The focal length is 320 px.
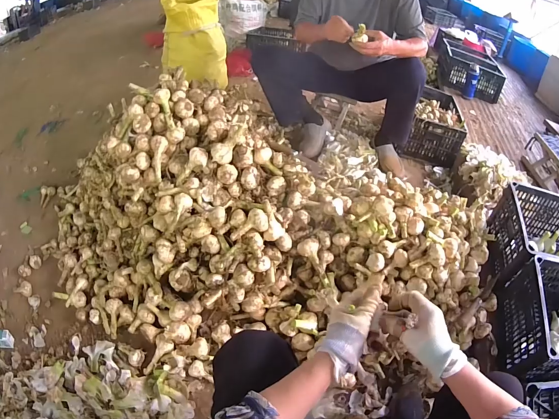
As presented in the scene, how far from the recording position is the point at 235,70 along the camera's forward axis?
180.8cm

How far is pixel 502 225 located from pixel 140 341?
44.79 inches

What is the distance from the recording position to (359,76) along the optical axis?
1146 mm

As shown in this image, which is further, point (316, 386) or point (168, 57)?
point (168, 57)

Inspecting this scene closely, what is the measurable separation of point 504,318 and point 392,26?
107.1cm

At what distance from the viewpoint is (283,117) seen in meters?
1.326

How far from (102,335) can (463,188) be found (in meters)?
1.398

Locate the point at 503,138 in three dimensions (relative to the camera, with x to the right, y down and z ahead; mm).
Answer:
(1164, -365, 1306)

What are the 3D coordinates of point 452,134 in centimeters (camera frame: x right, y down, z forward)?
(73.2, -31.5, 116.0)

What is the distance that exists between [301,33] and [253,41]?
1.016 meters

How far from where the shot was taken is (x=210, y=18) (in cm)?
130.2

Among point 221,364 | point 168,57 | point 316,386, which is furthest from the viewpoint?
point 168,57

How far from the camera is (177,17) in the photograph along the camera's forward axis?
119.8 cm

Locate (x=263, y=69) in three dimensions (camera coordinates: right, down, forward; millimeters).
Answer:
(-71, -560, 1176)

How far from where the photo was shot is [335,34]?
856 mm

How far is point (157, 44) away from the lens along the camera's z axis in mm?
2191

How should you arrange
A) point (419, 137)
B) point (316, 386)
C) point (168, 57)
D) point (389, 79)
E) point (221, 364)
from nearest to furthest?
1. point (316, 386)
2. point (221, 364)
3. point (389, 79)
4. point (419, 137)
5. point (168, 57)

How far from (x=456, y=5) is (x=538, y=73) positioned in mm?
2852

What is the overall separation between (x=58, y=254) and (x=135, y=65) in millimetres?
1623

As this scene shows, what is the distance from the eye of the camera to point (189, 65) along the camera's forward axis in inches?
54.46

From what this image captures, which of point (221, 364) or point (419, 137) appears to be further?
point (419, 137)

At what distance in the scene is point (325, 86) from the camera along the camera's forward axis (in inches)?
48.35
